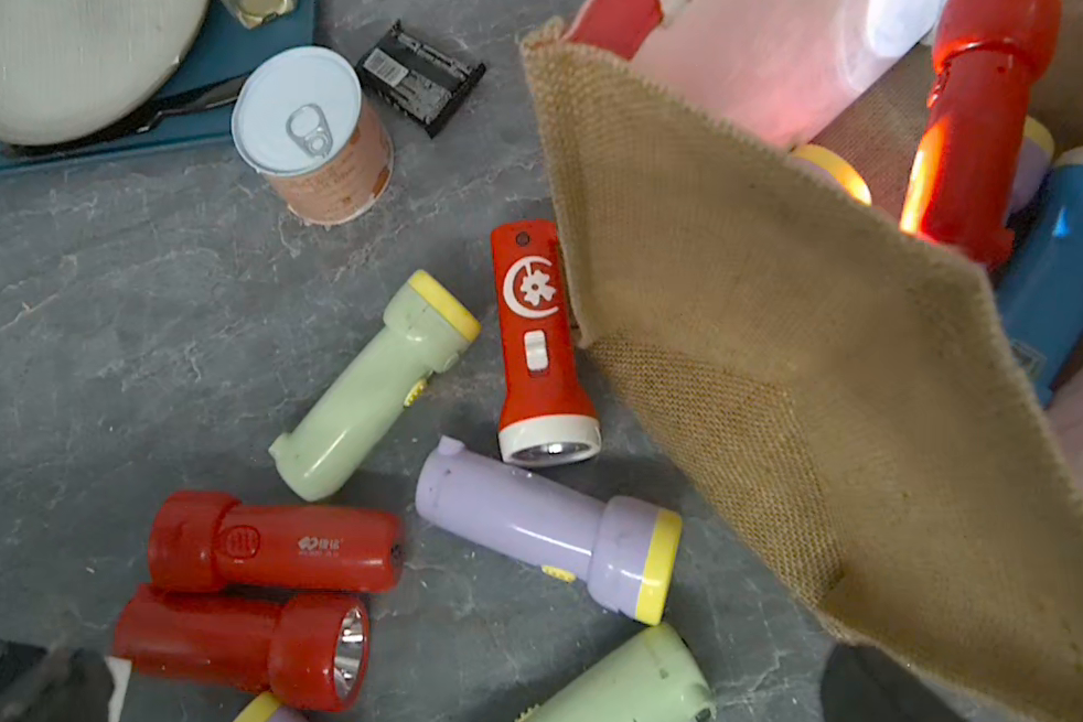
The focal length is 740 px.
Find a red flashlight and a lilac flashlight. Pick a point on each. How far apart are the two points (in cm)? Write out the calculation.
Red flashlight: pixel (995, 39), depth ≈ 31.9 cm
Lilac flashlight: pixel (503, 507), depth ≈ 33.8 cm
Difference across the image ≈ 28.8 cm
Depth difference = 33.8 - 31.9 = 1.9 cm
Straight-line distance = √(difference across the image² + depth difference²) = √(28.8² + 1.9²) = 28.9 cm
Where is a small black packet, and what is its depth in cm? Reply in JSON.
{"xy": [415, 76], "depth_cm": 45.5}
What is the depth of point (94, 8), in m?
0.529
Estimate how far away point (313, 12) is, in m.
0.497
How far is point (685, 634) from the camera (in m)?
0.338
